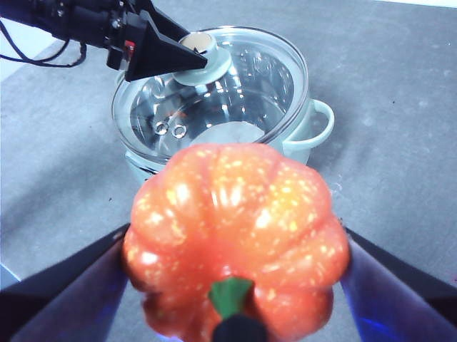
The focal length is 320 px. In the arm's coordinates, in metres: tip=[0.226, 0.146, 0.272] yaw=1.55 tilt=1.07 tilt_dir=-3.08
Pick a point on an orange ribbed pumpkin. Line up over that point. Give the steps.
Orange ribbed pumpkin: pixel (235, 236)
Where the gripper would land: (233, 232)
Error right in the image ≈ 0.005 m
Error up in the image ≈ -0.023 m
Image right, in the arm's axes = (cos(yaw), sin(yaw)) = (cos(1.55), sin(1.55)) = (0.021, 1.000)
Image up, in the arm's axes = (-sin(yaw), cos(yaw)) = (-1.000, 0.021)
Move = error right · image right + error up · image up = 0.005 · (0.021, 1.000) + (-0.023) · (-1.000, 0.021) = (0.023, 0.005) m
Goal = tip + move = (0.226, 0.146) + (0.023, 0.005) = (0.249, 0.151) m
Distance to move = √(0.023² + 0.005²) = 0.024 m
Lined up already (within 0.02 m)? 0.024 ≥ 0.02, so no
